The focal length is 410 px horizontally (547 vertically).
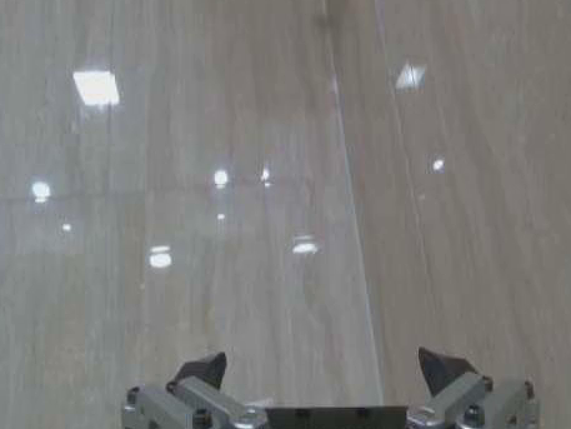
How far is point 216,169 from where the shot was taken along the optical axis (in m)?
0.835

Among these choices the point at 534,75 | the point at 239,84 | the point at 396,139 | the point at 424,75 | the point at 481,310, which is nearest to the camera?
the point at 534,75

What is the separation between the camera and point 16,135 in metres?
0.812

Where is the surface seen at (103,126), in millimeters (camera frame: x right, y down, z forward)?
(-365, -131, 836)

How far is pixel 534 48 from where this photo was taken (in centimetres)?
35.2

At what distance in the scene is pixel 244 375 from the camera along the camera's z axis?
70.4 centimetres

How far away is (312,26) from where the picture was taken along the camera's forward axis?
971mm

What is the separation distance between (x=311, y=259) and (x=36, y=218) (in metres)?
0.514

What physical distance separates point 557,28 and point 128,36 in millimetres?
826

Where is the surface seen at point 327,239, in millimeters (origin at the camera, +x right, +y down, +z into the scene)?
(86, 38, 810)

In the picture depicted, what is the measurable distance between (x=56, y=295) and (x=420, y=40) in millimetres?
680

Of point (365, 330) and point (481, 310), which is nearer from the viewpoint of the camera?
point (481, 310)

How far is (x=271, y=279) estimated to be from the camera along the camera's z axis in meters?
0.771

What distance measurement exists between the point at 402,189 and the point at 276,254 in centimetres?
26.7

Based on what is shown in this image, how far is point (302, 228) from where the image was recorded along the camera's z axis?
81.2 centimetres

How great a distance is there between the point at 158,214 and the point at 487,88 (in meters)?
0.600

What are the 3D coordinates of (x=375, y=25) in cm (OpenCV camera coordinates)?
(15.9, -25.0, 71.8)

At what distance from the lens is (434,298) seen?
0.559m

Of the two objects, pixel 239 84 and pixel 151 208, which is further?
pixel 239 84

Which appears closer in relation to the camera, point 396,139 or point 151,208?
point 396,139

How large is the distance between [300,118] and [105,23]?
44.8 cm

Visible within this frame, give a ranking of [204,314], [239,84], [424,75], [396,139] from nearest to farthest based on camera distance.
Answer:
[424,75] → [396,139] → [204,314] → [239,84]

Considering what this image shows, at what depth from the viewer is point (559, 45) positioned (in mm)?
324
